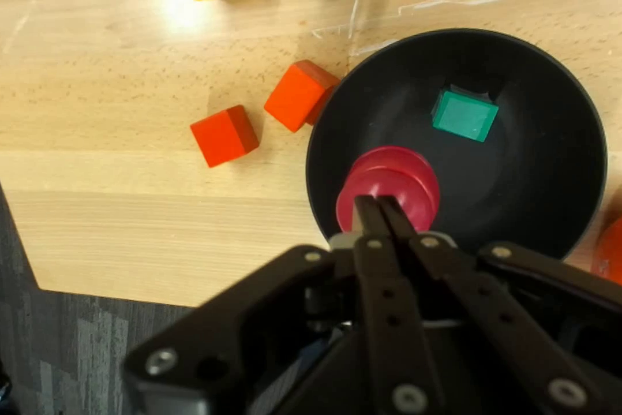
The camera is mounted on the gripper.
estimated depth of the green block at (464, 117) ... 26.7 cm.
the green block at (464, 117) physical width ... 2.4 cm.
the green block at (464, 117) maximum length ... 3.6 cm.
